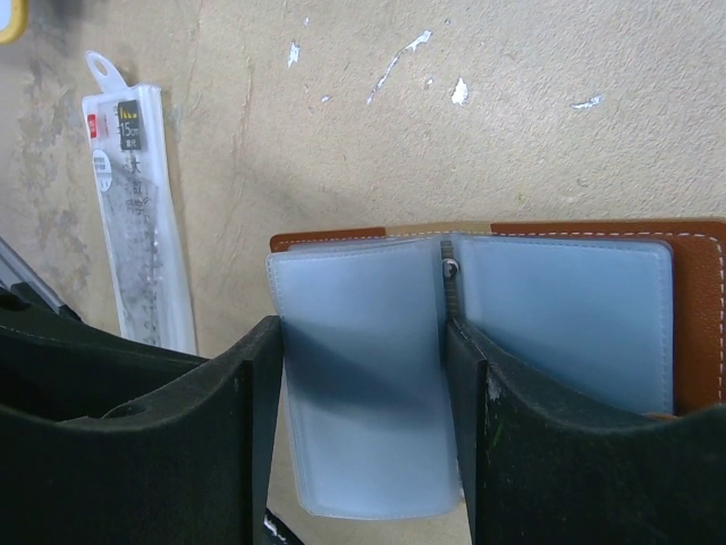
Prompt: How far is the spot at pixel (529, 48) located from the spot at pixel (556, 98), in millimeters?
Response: 16 mm

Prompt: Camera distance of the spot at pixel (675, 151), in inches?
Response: 4.2 in

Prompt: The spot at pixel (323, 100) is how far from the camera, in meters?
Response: 0.164 m

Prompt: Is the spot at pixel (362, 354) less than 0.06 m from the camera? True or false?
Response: False

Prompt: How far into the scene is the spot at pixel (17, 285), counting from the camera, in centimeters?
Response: 37.8 cm

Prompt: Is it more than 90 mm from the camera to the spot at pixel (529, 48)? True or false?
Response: True

